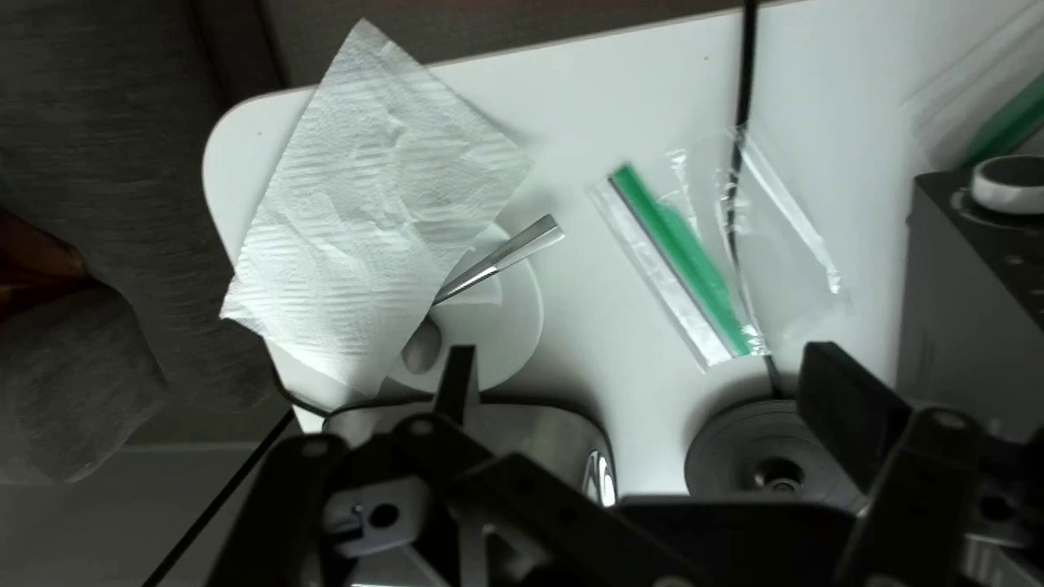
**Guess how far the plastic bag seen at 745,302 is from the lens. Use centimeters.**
43.1 centimeters

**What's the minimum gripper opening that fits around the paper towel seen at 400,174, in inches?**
6.1 inches

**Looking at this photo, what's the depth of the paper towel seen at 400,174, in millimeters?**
425 millimeters

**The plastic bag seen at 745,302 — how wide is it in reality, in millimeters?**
111 millimeters

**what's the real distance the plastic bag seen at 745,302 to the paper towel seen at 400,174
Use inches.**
10.4 inches

